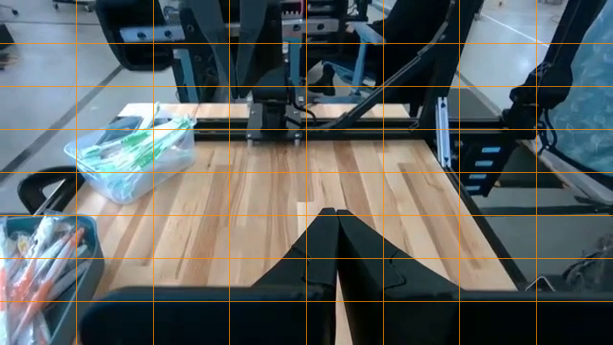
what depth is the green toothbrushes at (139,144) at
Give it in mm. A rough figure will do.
608 millimeters
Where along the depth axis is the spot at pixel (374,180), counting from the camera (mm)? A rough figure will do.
652 millimeters
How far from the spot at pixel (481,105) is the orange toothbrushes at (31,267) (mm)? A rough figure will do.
3390 millimeters
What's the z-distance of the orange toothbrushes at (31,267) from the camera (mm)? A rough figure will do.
386 millimeters
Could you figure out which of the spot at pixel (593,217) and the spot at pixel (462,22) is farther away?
the spot at pixel (593,217)
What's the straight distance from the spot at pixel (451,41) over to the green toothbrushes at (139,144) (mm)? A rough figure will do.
658 millimeters
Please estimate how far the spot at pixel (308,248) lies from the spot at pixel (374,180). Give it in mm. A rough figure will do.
593 millimeters
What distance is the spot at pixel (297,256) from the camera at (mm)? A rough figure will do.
71 millimeters
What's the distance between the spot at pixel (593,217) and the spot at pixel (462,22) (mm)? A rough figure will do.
2118 millimeters
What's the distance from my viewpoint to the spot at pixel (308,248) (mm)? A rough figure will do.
75 millimeters
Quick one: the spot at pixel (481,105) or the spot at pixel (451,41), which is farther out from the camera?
the spot at pixel (481,105)
